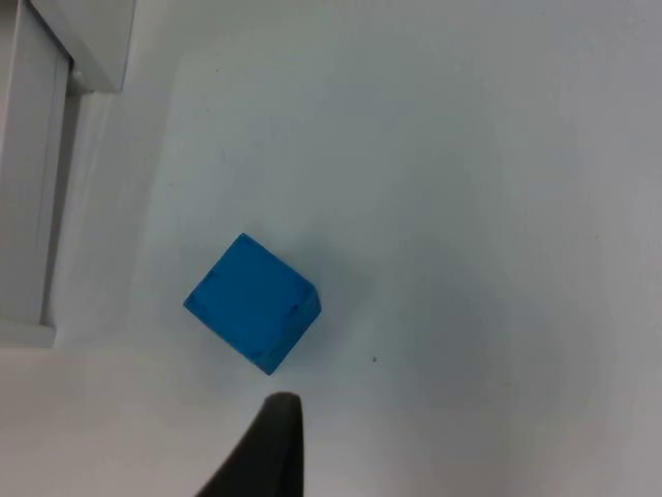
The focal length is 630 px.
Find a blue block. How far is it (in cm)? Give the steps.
Position in the image: (259, 304)
Opposite edges: (226, 340), (286, 265)
Apparent size = √((286 − 226)² + (340 − 265)²) = 96 px
Real size ≈ 4.9 cm
Distance = focal length × real size ÷ apparent size = 630 × 4.9 ÷ 96 = 32.2 cm
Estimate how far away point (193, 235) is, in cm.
39.5
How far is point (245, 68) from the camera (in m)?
0.432
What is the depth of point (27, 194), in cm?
36.4
